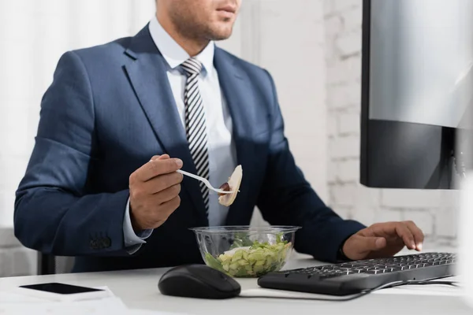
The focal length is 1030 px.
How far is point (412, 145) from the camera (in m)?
1.532
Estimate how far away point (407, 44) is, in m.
1.515
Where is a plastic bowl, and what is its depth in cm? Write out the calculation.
Location: (246, 248)
Edge pixels: (199, 247), (292, 248)
Size in pixels = sqrt((292 - 199)**2 + (248 - 247)**2) = 93 px
Actual size ~ 14.6 cm
Distance = focal length * actual size / size in pixels = 1030 * 14.6 / 93 = 161.7 cm
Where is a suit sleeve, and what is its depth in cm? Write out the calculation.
Location: (66, 176)
Edge pixels: (63, 55), (71, 255)
Size in pixels = sqrt((71 - 63)**2 + (255 - 55)**2) = 200 px
Actual size ~ 37.9 cm
Distance = focal length * actual size / size in pixels = 1030 * 37.9 / 200 = 195.2 cm
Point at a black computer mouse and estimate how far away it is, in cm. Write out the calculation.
Location: (198, 283)
Edge pixels: (159, 279), (240, 287)
Size in pixels = sqrt((240 - 159)**2 + (287 - 279)**2) = 81 px
Actual size ~ 10.9 cm
Distance = focal length * actual size / size in pixels = 1030 * 10.9 / 81 = 138.6 cm
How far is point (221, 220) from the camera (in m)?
2.233
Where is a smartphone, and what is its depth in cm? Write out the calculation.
Location: (61, 291)
Edge pixels: (16, 290), (109, 294)
Size in pixels = sqrt((109 - 16)**2 + (294 - 290)**2) = 93 px
Actual size ~ 12.7 cm
Distance = focal length * actual size / size in pixels = 1030 * 12.7 / 93 = 140.7 cm
